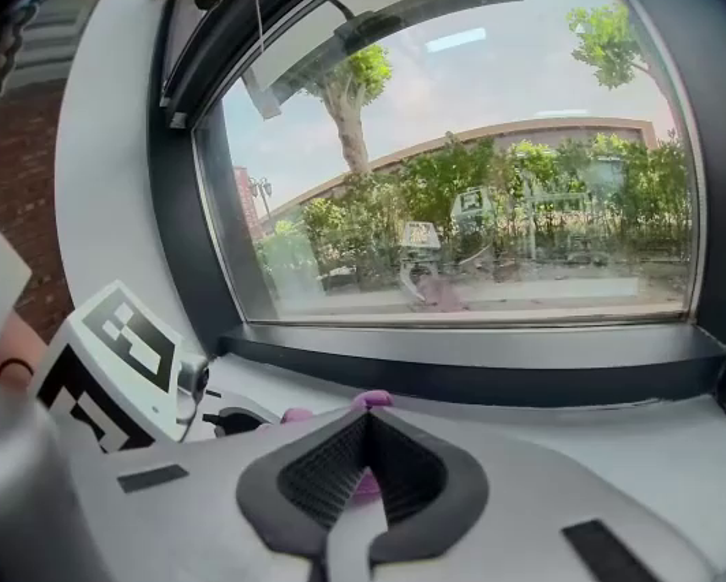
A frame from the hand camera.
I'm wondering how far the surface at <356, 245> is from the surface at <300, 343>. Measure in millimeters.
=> 174 mm
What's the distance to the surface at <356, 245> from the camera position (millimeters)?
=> 308 mm
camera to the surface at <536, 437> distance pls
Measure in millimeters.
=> 118 mm
